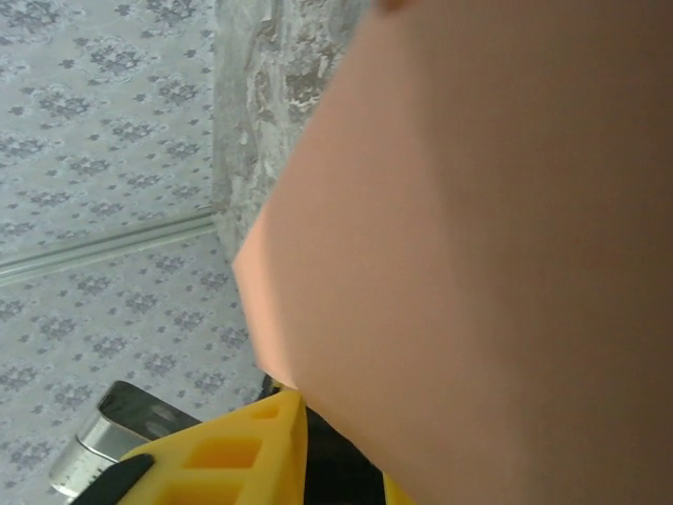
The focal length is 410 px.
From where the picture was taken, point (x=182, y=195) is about 28.8 inches away.
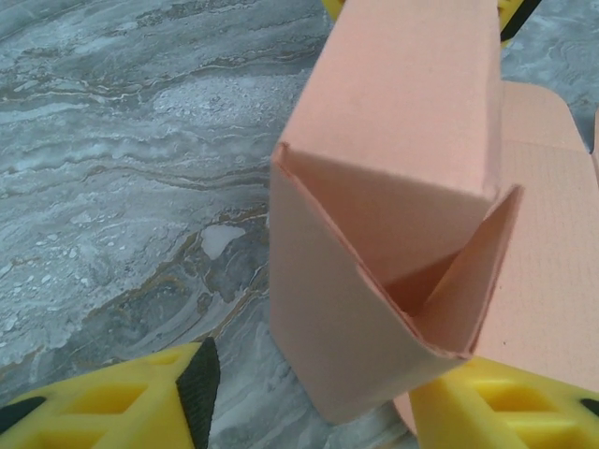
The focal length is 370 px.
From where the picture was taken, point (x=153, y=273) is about 6.7 inches away.
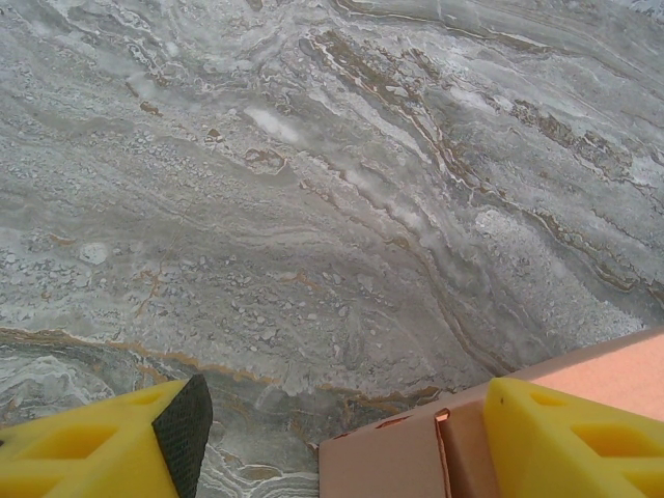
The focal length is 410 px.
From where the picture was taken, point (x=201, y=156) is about 8.2 inches away.
